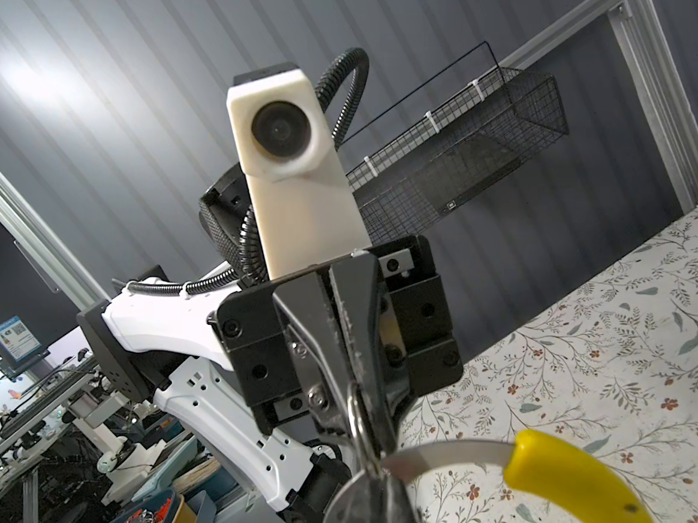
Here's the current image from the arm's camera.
1. distance camera the point at (635, 459)
Report lengths in cm. Tell me briefly.
Depth: 40.1 cm.
2. How far away from the viewer does the point at (41, 408) sit (cm)? Tell me briefly.
Roughly 79.8 cm.
3. Need depth of the point at (66, 238) from the camera. Report lengths in cm. Answer in a sentence.
The camera is 74.1 cm from the point at (66, 238).
4. How far does the camera sit from the point at (288, 313) (cm)? Answer in a sentence.
The camera is 15.4 cm from the point at (288, 313).
5. What's the distance from my viewpoint to the point at (692, 351) (cm)? Tell me briefly.
About 45.4 cm.
6. Depth to the point at (220, 315), please. Report lengths in cm. Answer in a sentence.
The camera is 17.2 cm from the point at (220, 315).
